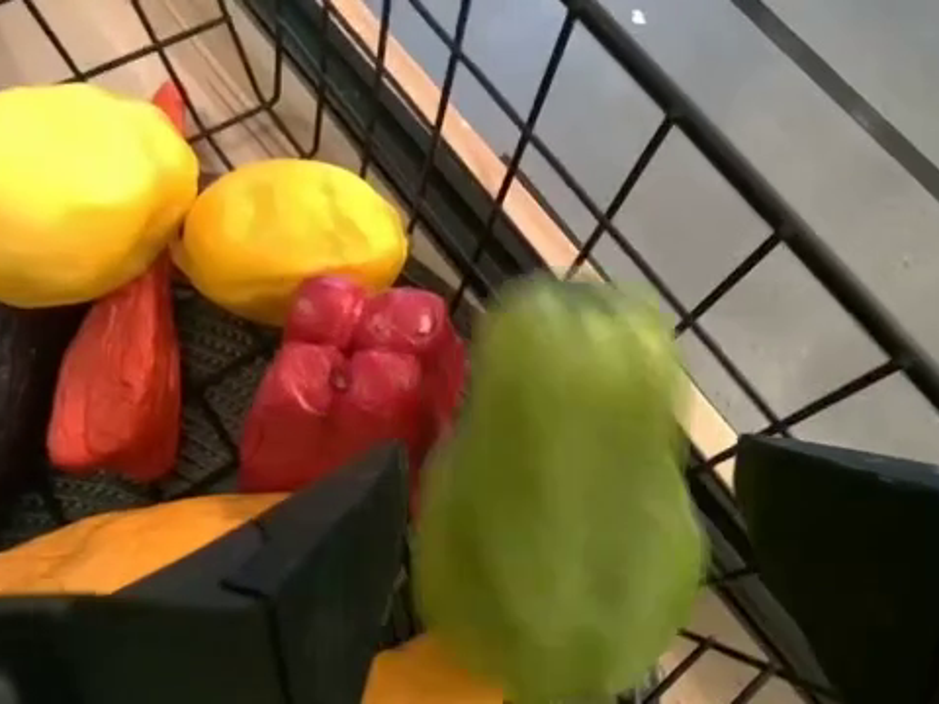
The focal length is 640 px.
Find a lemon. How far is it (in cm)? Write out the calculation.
Location: (292, 221)
Opposite edges: (185, 271), (387, 201)
Size in the image = √((387 - 185)² + (271 - 201)²) = 214 px
Real size ≈ 6.2 cm
Depth = focal length × real size / size in the image = 640 × 6.2 / 214 = 18.5 cm
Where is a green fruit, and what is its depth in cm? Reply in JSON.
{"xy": [562, 546], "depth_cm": 9.9}
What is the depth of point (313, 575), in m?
0.07
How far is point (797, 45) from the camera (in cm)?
154.0
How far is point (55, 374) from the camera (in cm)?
18.4
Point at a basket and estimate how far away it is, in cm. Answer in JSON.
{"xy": [327, 94], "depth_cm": 24.5}
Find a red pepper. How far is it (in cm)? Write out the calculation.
Location: (114, 431)
Opposite edges: (110, 467), (130, 282)
Size in the image = √((130 - 110)² + (467 - 282)²) = 186 px
Real size ≈ 5.2 cm
Depth = focal length × real size / size in the image = 640 × 5.2 / 186 = 17.9 cm
